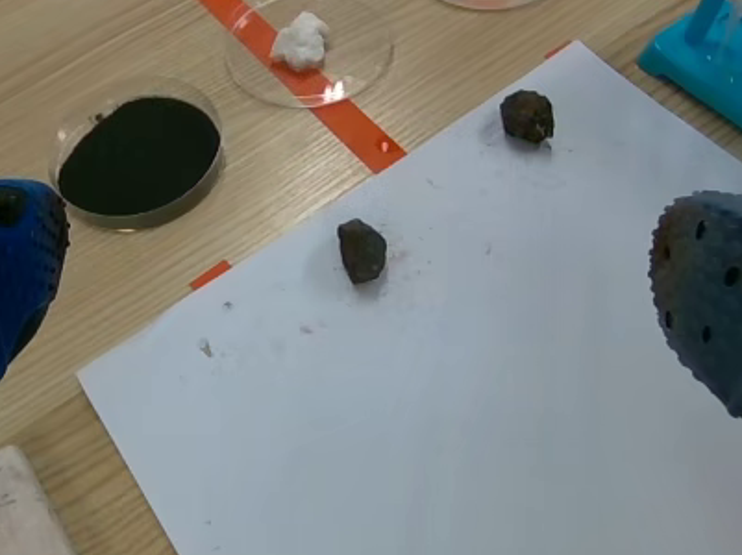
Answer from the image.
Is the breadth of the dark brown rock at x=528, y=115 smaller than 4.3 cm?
yes

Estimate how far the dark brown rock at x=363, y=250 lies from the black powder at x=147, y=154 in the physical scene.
about 13 cm

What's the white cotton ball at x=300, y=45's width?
about 3 cm

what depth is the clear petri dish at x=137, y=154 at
about 37 cm

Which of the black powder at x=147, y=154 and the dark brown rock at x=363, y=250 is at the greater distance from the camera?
the black powder

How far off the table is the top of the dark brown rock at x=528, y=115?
about 2 cm

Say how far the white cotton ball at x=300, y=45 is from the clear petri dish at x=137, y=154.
about 10 cm

